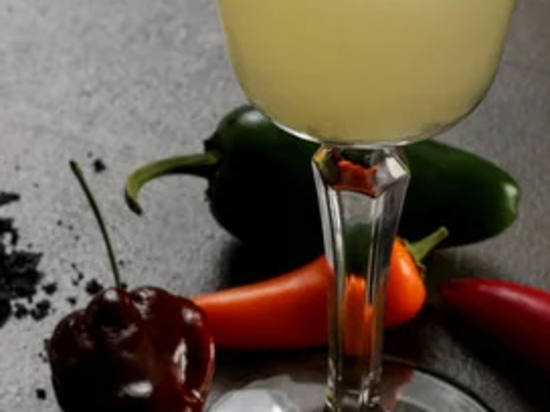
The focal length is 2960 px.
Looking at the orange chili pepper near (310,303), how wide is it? Approx. 18 mm
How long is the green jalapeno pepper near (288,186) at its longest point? Approx. 89 mm
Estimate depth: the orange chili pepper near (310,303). Approx. 676 mm
